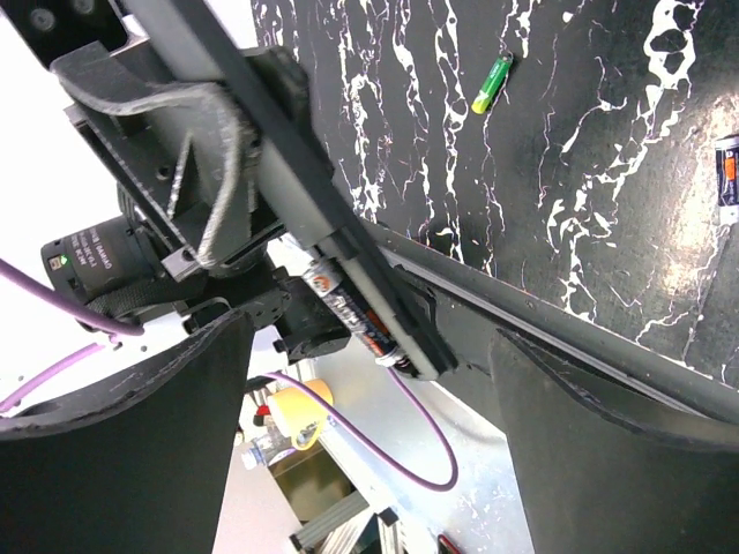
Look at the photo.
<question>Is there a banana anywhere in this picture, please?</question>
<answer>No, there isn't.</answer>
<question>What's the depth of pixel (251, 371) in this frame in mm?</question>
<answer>457 mm</answer>
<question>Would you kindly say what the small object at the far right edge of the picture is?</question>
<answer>A battery</answer>
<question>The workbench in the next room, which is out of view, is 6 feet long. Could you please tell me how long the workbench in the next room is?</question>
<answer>6 feet</answer>
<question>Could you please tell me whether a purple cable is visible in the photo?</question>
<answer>Yes, a purple cable is visible.</answer>
